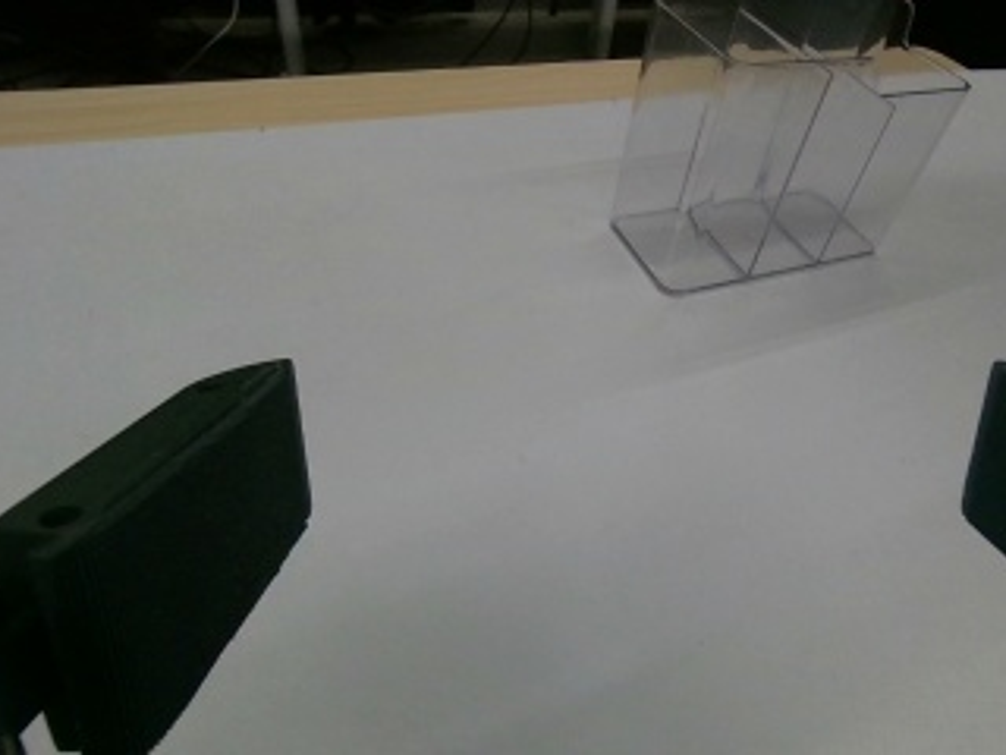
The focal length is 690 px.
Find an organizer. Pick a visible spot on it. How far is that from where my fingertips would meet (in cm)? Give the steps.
Where the fingertips would meet: pixel (652, 390), depth ~ 11.2 cm
Organizer: pixel (793, 114), depth ~ 25.1 cm
Ahead = object depth - fingertip depth = 25.1 - 11.2 = 13.9 cm
Right of the fingertips ~ 6.5 cm
Down from the fingertips ~ -9.9 cm
Distance = sqrt(ahead**2 + right**2 + down**2) = sqrt(13.9**2 + 6.5**2 + (-9.9)**2) = 18.3 cm
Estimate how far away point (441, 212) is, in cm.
31.3
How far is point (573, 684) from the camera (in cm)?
18.0
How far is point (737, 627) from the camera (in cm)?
19.8
